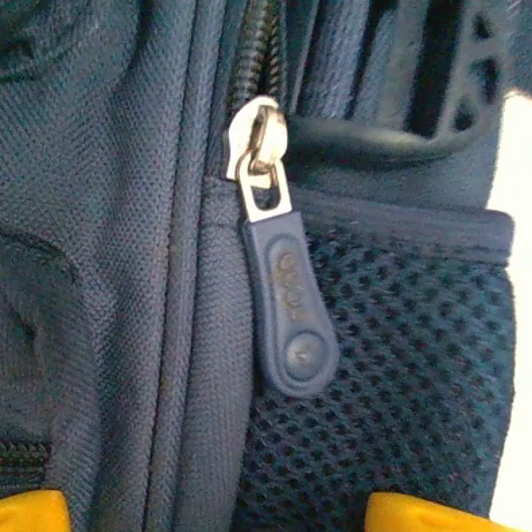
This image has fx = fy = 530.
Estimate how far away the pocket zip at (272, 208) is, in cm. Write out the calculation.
Actual size ≈ 6.4 cm
Edge pixels: (241, 26), (305, 397)
Apparent size = √((305 − 241)² + (397 − 26)²) = 376 px
Distance from the camera = focal length × actual size / apparent size = 530 × 6.4 / 376 = 9.0 cm
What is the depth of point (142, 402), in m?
0.09
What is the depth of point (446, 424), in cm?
9.3
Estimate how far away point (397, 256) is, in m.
0.10
